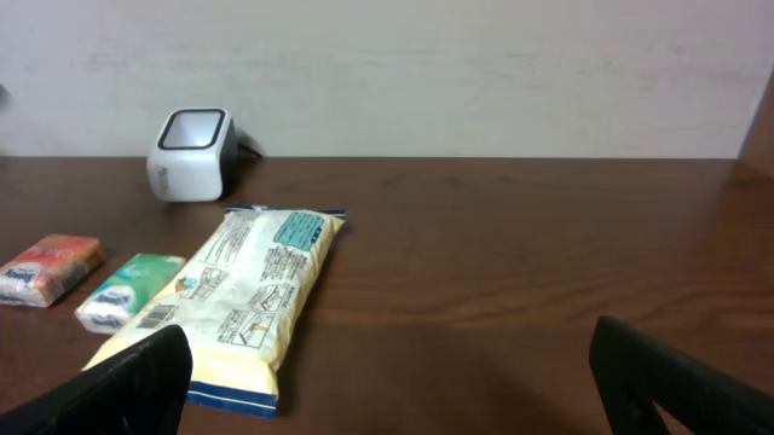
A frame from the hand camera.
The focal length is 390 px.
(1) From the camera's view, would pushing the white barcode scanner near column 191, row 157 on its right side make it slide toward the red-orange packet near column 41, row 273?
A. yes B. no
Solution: A.
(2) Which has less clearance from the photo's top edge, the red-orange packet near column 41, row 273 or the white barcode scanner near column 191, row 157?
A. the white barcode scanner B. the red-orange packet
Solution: A.
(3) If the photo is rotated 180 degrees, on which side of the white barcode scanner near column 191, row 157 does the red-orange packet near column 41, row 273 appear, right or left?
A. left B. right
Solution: B.
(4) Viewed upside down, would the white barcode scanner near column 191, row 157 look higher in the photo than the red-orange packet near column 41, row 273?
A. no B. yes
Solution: A.
